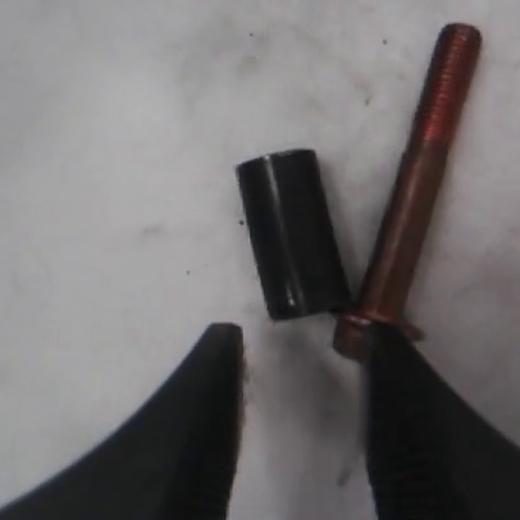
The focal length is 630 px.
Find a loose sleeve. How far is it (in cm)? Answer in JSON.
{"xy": [295, 232], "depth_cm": 12.6}
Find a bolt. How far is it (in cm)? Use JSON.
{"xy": [413, 194], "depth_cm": 12.8}
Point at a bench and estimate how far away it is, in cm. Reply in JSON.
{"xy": [50, 73], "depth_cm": 15.1}
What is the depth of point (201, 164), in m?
0.144
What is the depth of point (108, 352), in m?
0.146
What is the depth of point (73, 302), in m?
0.148
